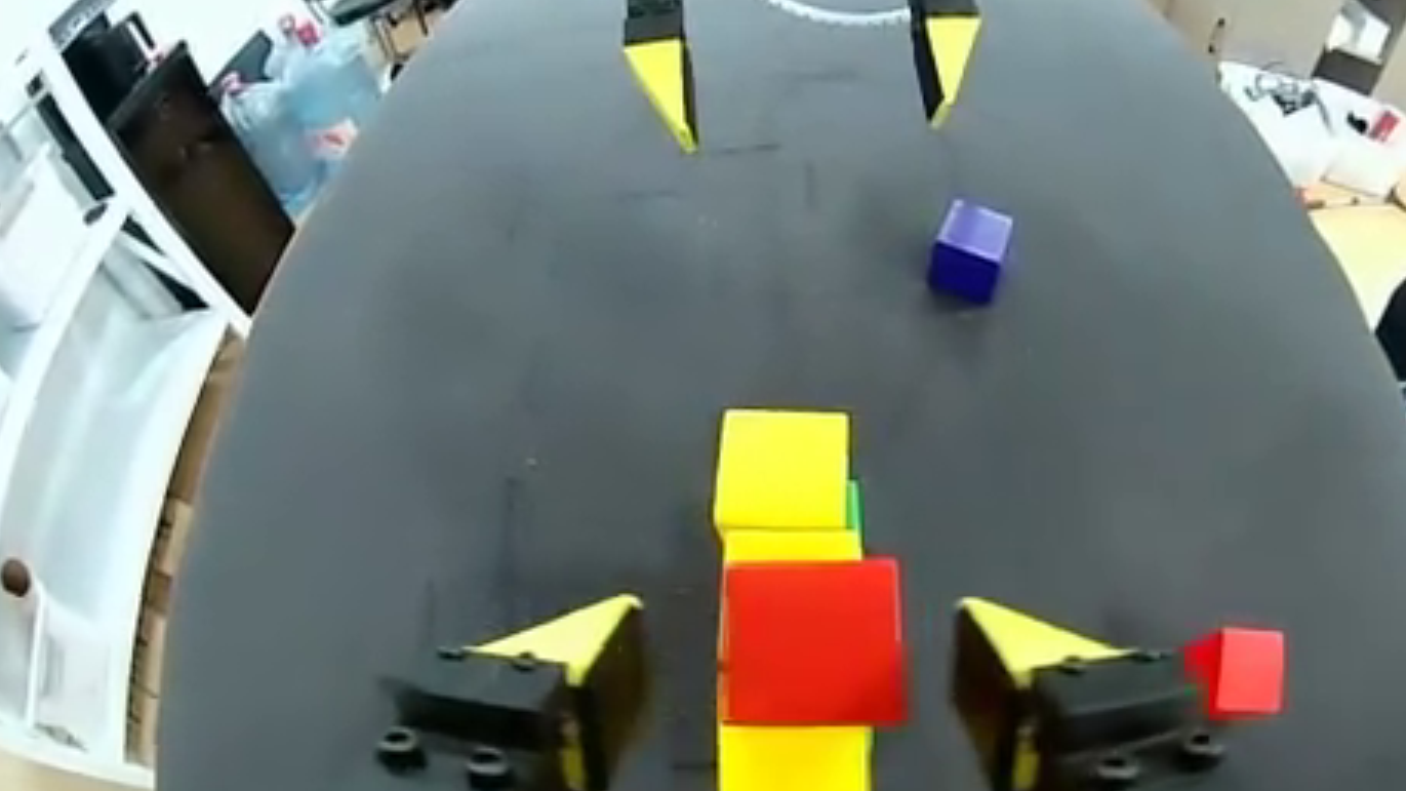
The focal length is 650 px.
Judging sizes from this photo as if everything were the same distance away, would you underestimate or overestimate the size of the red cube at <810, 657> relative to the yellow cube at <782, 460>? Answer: overestimate
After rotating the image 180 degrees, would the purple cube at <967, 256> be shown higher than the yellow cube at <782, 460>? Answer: no
